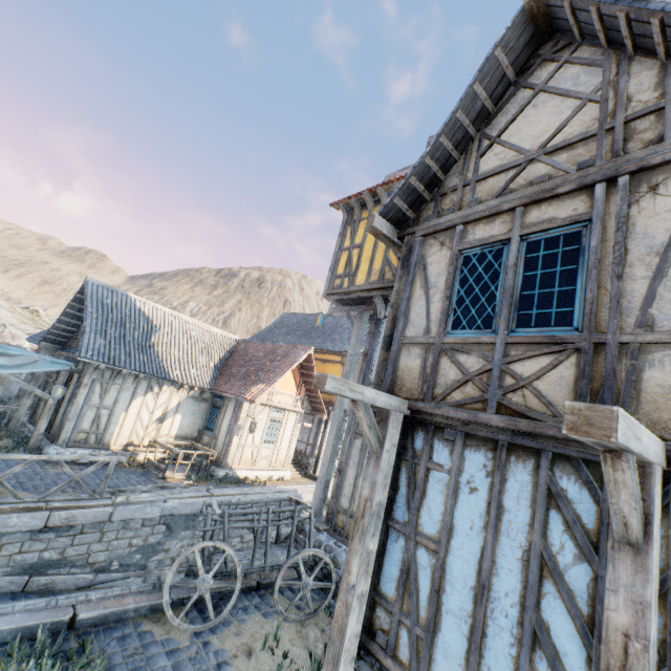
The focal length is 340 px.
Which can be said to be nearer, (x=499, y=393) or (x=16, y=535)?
(x=499, y=393)

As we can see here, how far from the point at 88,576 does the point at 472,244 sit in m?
11.5

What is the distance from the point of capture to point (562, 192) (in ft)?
13.2

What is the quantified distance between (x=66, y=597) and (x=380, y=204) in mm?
10434

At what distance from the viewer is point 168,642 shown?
191 inches

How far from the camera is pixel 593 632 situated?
2.80 meters

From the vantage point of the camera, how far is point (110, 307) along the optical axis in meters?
13.5

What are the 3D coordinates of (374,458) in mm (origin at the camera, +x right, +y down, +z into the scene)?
(525, 1645, 4480)

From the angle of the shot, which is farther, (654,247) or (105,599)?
(105,599)

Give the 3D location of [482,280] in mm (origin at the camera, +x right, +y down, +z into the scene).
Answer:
(1986, -742, 4523)

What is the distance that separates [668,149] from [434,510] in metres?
4.65

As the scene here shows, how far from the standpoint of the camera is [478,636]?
11.1ft

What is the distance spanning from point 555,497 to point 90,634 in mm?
6249

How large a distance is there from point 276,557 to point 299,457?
1268 cm

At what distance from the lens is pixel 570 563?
10.1 ft

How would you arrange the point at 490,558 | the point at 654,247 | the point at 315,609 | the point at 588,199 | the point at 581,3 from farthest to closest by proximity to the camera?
the point at 315,609 > the point at 581,3 > the point at 588,199 > the point at 490,558 > the point at 654,247

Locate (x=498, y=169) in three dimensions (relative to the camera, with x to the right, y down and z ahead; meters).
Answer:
(2.39, -2.44, 4.93)

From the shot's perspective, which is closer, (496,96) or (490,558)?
(490,558)

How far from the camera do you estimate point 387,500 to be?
4.70 m

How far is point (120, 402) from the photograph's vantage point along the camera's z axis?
12711mm

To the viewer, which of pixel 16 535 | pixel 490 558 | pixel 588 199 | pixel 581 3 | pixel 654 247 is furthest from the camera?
pixel 16 535

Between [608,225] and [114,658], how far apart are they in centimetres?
794

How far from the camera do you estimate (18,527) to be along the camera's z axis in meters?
7.25
